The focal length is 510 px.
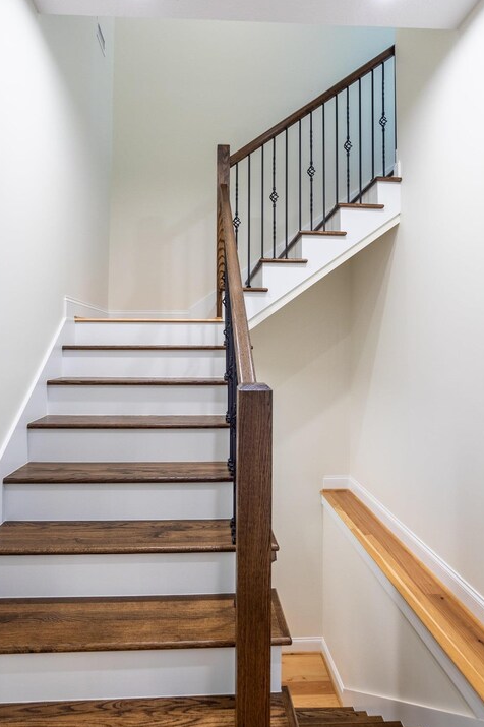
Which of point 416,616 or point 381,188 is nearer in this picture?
point 416,616

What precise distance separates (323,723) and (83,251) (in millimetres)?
2881

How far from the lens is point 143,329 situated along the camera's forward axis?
3009 millimetres

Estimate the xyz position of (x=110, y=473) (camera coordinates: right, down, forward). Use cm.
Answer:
(-54, 45, 208)

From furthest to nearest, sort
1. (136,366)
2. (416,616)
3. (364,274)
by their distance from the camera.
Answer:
(364,274), (136,366), (416,616)

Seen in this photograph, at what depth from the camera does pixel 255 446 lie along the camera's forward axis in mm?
1285

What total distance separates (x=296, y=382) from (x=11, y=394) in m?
2.42

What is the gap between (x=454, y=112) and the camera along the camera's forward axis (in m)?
2.32

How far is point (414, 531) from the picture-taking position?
2799mm

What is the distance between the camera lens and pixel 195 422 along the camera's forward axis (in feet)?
7.66

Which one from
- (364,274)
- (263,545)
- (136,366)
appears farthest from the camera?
(364,274)

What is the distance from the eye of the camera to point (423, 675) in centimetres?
230

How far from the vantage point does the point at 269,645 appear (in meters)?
1.29

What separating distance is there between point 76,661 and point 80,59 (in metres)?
3.20

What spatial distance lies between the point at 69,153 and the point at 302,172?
213 cm

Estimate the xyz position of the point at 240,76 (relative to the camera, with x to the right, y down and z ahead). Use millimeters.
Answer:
(-14, -2497, 4260)

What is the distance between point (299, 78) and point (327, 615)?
4.36m

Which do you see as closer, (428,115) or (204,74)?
(428,115)

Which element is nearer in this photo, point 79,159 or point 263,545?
point 263,545

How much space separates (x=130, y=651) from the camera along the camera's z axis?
154 cm

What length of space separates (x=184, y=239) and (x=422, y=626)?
3.24 m

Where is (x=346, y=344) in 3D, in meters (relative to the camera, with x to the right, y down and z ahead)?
(0.83, -0.16, 4.06)

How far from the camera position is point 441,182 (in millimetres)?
2464
